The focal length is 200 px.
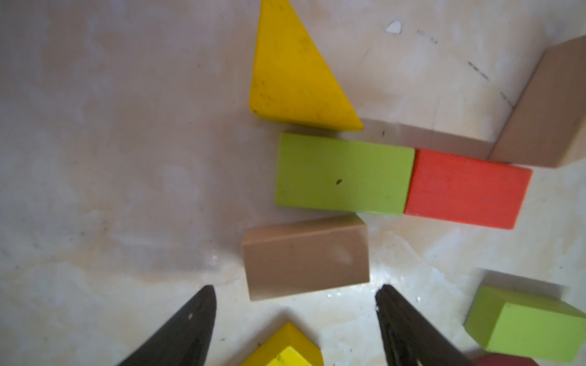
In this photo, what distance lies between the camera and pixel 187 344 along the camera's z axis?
7.3 centimetres

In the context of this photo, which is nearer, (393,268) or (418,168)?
(418,168)

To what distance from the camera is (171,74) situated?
9.2 cm

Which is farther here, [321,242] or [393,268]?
[393,268]

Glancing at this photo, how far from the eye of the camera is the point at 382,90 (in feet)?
0.328

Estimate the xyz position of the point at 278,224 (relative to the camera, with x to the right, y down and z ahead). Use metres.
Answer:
(-0.009, 0.021, 0.108)

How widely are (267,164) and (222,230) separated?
1.57 inches

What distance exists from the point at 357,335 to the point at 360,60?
5.61 inches

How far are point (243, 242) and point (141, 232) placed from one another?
2.16 inches

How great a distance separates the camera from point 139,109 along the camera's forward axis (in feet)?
0.307

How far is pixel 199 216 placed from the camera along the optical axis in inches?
4.11

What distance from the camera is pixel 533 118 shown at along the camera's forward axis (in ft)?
0.313

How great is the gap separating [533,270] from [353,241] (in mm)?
124

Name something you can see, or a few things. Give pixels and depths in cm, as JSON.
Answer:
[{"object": "lime block", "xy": [343, 174], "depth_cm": 9.0}, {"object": "tan block", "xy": [304, 256], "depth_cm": 9.7}, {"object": "yellow wedge", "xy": [291, 73], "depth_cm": 6.8}, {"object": "red block", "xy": [467, 189], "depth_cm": 9.6}]

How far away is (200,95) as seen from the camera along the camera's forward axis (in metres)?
0.095

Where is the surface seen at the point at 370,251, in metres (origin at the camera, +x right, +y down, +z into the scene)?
(0.041, 0.037, 0.115)

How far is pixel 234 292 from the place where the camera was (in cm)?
11.3
